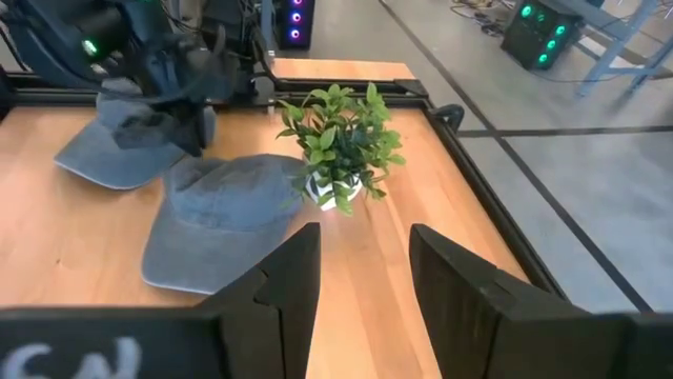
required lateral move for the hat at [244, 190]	left
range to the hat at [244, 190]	411 millimeters
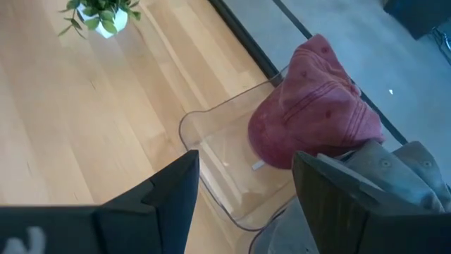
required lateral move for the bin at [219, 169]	left
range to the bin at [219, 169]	391 millimeters
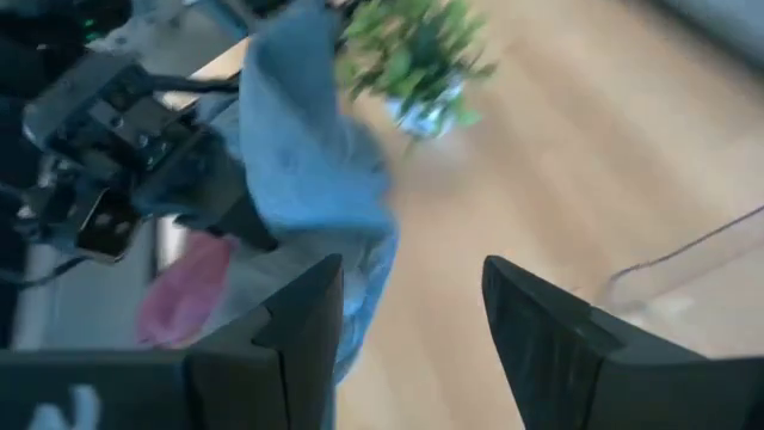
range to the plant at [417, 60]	394 millimeters
